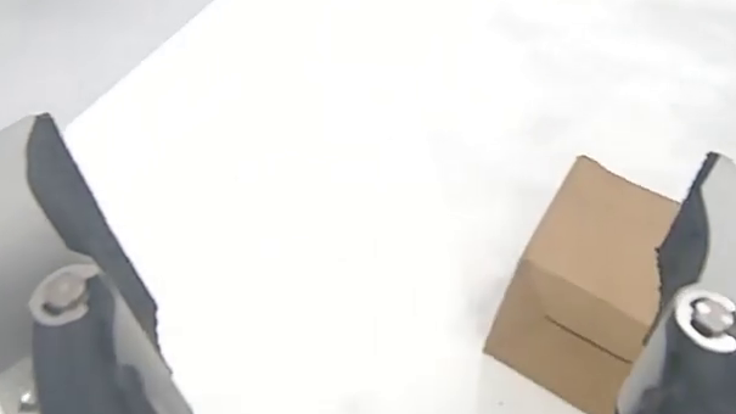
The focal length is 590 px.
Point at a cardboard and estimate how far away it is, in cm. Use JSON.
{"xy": [573, 320], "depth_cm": 24.4}
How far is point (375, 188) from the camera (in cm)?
37.5
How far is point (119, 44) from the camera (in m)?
1.529
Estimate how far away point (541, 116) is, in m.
0.448
